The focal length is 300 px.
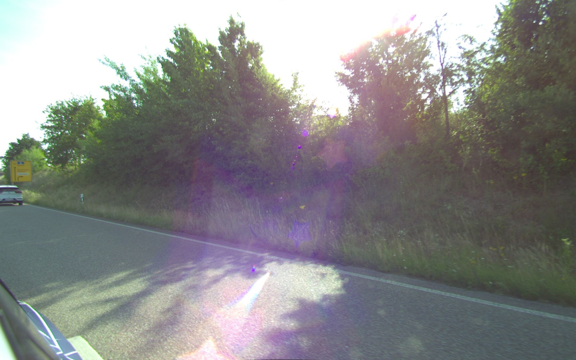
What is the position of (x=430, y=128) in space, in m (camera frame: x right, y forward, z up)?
(4.69, 9.59, 1.57)

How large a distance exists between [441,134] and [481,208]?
2.84 m

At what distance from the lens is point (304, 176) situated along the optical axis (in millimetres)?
11918

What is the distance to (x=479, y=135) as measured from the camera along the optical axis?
937cm

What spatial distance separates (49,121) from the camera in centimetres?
4504

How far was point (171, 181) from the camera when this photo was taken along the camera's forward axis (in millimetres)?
18710

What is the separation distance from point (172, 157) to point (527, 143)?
15977mm

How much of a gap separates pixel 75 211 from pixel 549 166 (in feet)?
68.2

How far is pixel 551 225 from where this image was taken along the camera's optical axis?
245 inches

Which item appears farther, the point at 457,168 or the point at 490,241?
the point at 457,168

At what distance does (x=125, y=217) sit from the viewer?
12.6 meters

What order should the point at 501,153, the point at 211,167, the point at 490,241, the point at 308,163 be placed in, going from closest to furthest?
1. the point at 490,241
2. the point at 501,153
3. the point at 308,163
4. the point at 211,167

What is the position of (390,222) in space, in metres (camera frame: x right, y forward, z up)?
(2.99, 8.38, -1.17)

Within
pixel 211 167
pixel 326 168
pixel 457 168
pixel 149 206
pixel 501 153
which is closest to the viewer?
pixel 501 153

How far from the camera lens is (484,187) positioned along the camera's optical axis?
7870 mm

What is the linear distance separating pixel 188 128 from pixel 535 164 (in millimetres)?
13818

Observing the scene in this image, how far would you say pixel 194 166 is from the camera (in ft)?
53.7

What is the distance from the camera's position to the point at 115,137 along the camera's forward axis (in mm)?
19850

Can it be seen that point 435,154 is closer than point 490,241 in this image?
No

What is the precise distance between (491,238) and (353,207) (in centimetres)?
380

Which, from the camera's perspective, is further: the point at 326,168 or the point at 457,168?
the point at 326,168

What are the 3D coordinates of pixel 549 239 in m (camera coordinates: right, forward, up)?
(5.31, 5.97, -1.18)

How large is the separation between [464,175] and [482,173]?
0.47m
